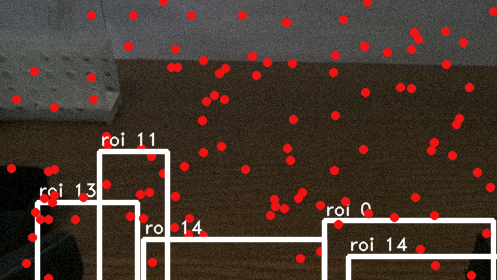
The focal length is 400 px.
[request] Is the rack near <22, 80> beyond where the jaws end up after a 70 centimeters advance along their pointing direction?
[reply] no
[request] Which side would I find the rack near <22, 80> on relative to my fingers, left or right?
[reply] left
